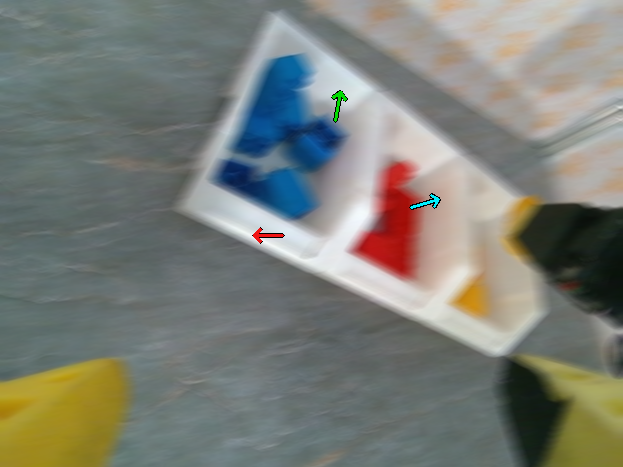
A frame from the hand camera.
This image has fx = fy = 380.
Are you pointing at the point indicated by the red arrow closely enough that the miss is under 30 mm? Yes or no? no
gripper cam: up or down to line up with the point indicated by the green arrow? up
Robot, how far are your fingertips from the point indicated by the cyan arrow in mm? 344 mm
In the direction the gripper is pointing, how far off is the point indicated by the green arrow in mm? 317 mm
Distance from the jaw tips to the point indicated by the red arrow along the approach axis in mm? 186 mm
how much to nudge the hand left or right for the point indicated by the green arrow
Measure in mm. right by 27 mm
